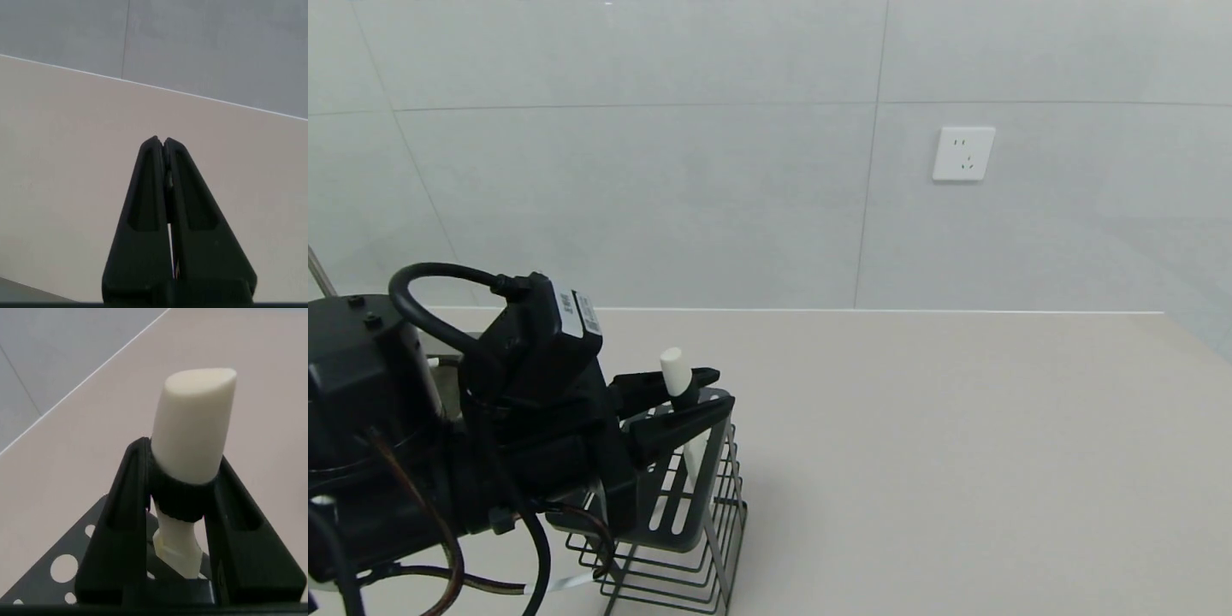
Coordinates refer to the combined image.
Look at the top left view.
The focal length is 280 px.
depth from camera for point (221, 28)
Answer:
24.5 in.
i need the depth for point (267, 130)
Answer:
20.2 in.
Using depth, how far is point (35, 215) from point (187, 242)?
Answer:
11.2 in.
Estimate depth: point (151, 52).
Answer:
27.1 in.
